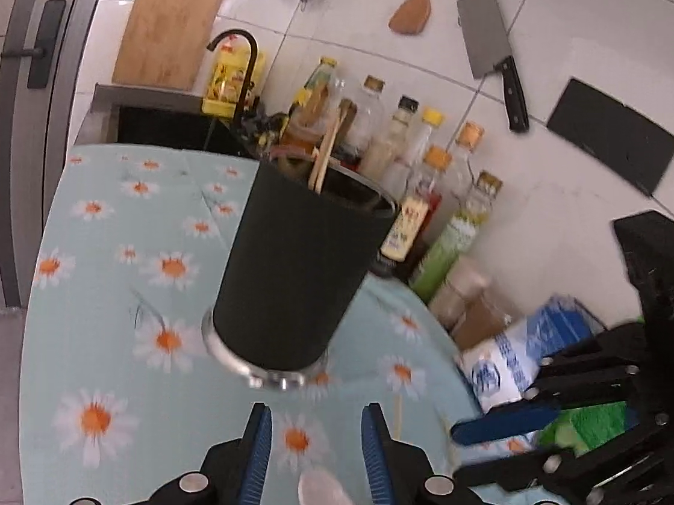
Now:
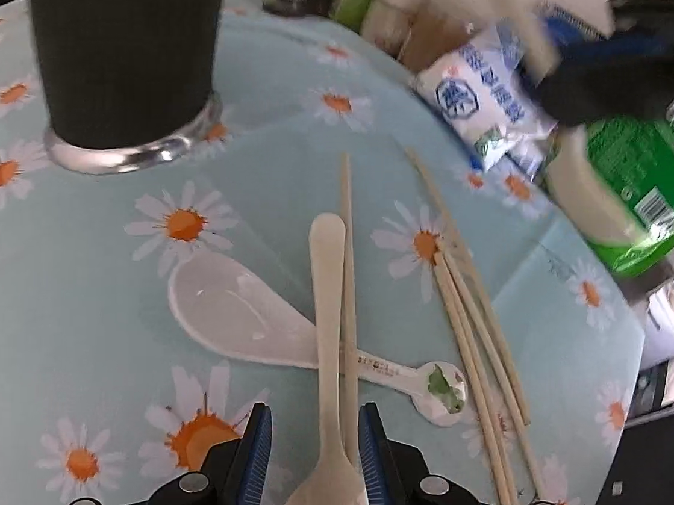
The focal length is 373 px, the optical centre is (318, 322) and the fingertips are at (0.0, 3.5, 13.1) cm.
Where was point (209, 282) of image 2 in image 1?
[318, 486]
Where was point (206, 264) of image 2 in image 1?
[316, 476]
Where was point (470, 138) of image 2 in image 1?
[488, 410]
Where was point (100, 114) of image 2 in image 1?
[249, 329]
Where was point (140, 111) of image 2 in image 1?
[275, 343]
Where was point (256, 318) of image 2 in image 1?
out of view
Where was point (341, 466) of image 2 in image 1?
out of view
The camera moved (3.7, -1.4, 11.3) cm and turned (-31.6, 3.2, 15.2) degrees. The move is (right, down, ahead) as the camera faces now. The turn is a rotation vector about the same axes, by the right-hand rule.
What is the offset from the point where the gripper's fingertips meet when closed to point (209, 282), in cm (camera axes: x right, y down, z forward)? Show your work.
Same point in image 1: (318, 486)
Lens distortion: small
Corrected for the turn = (318, 486) rotated by (31.6, -3.2, -15.2) degrees = (311, 270)
Shift in x = 311 - 209 = 102 px
Pixels from centre = 311 - 318 = -7 px
Depth = (focal length × move right - pixels from centre × move ahead) / shift = (373 × 3.7 - (-7) × 11.3) / 102 = (1380.1 - (-79.1)) / 102 = 1459.2 / 102 = 14.3 cm
Right of the camera = (x - centre x) × depth / focal length = (209 - 318) × 14.3 / 373 = -4.2 cm
Down from the camera = (y - centre y) × depth / focal length = (282 - 322) × 14.3 / 373 = -1.5 cm
From the fingertips = (right, down, depth) - fingertips = (-4.2, -1.5, 14.3) - (0.0, 3.5, 13.1) = (-4.2, -5.0, 1.2) cm
Between the fingers? no
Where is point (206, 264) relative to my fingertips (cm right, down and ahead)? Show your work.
Same point in image 1: (316, 476)
Lens distortion: too large to triangulate
Depth by eye ≈ 13.4 cm
Right of the camera ≈ -4.2 cm
Down from the camera ≈ -2.2 cm
From the fingertips = (right, down, depth) - fingertips = (-4.2, -2.2, 13.4) - (0.0, 3.5, 13.1) = (-4.2, -5.7, 0.3) cm
Between the fingers? no
